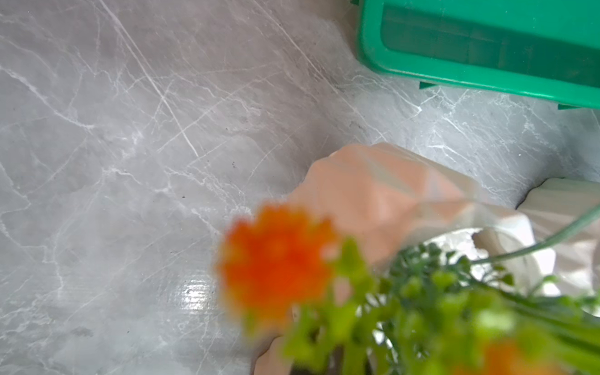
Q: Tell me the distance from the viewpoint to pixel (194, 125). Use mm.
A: 218 millimeters.
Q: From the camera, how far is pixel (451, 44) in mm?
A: 219 millimeters.
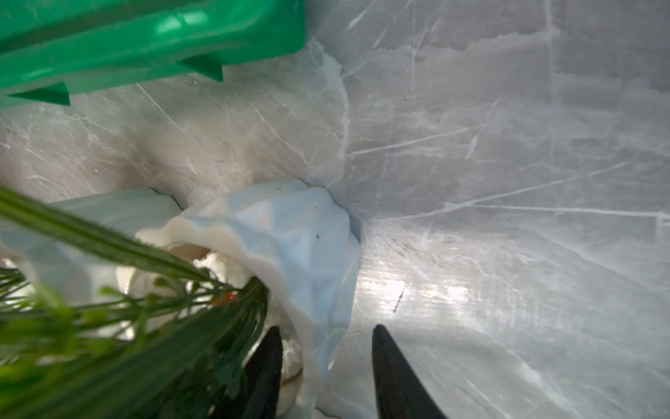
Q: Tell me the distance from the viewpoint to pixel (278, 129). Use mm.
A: 144 millimeters.
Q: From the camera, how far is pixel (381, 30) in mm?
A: 121 millimeters.
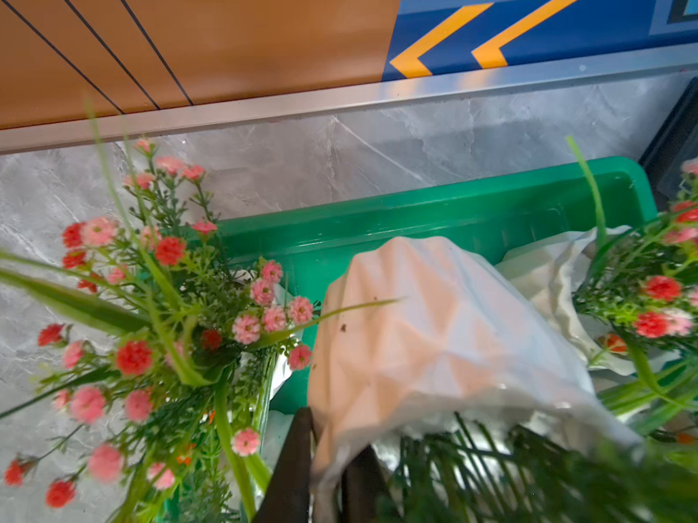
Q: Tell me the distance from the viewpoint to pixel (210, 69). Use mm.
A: 260 millimeters.
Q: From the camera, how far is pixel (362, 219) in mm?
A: 228 millimeters.
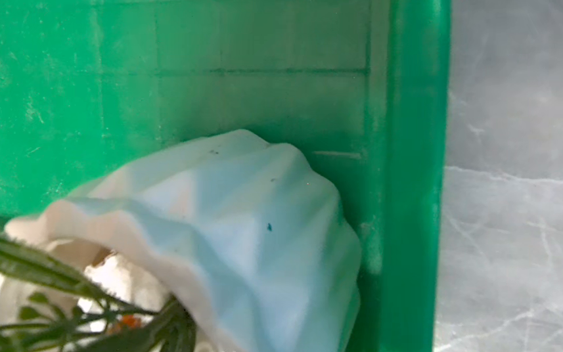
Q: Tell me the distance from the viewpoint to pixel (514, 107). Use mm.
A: 142 millimeters.
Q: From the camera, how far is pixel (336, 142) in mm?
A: 157 millimeters.
